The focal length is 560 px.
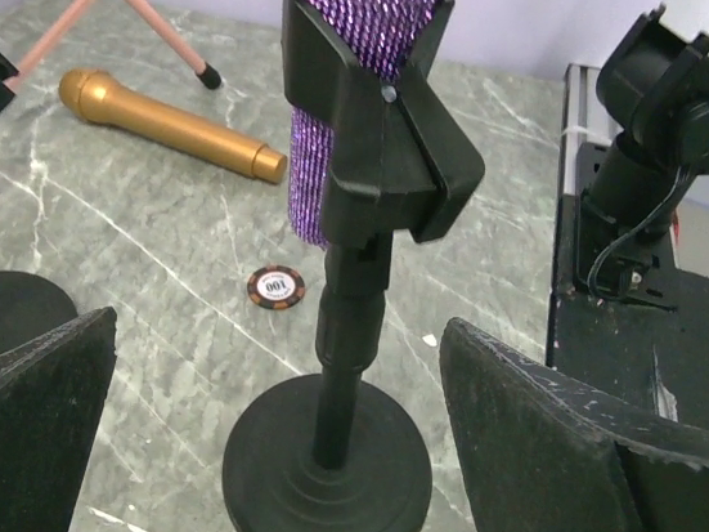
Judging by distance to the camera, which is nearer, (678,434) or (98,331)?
(678,434)

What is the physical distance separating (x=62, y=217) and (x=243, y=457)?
0.257m

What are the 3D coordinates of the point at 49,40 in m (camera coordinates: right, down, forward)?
(-0.263, -0.195, 0.451)

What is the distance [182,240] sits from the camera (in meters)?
0.411

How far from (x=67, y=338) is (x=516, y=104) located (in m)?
0.579

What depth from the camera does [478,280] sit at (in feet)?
1.362

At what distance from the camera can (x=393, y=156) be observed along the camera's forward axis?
5.47 inches

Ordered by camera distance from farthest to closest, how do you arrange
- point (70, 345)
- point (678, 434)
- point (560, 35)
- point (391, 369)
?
point (560, 35) > point (391, 369) > point (70, 345) > point (678, 434)

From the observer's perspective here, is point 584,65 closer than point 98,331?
No

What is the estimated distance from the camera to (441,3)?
0.154 meters

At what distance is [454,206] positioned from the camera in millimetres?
139

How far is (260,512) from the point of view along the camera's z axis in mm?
266

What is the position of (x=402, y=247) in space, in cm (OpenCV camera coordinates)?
(3.5, -1.4, 43.0)

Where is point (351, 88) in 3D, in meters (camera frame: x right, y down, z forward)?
(-0.001, -0.047, 0.146)

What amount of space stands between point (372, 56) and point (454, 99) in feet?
1.575

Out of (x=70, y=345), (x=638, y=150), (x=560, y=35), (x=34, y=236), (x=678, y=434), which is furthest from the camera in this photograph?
(x=560, y=35)

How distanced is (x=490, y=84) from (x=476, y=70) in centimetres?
3.4

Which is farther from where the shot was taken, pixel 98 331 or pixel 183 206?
pixel 183 206

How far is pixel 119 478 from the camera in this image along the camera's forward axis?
28.1cm

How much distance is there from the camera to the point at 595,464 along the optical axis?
0.075 meters

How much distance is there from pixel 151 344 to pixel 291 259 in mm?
119

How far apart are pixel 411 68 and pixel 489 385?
88 mm

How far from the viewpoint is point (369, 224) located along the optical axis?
0.455ft
